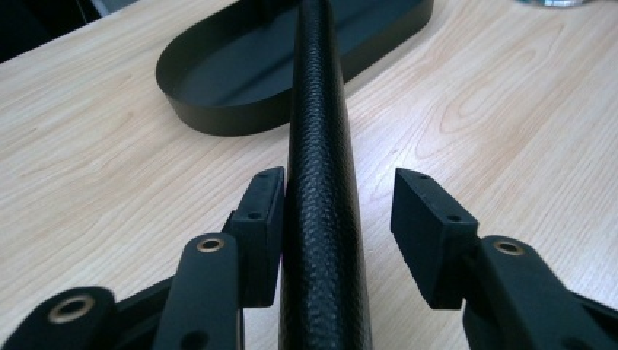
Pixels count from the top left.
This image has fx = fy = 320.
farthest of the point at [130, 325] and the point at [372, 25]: the point at [372, 25]
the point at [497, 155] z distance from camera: 21 cm
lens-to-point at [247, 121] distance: 24 cm
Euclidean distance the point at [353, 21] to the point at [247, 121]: 18 cm
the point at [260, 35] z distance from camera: 34 cm
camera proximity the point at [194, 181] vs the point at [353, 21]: the point at [194, 181]
